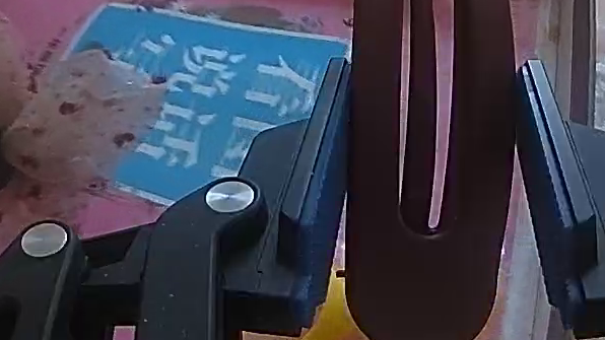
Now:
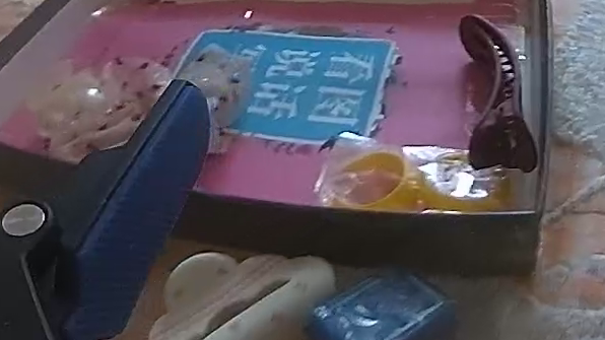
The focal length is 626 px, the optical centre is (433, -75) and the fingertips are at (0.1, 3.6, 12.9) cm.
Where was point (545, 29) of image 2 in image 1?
[581, 38]
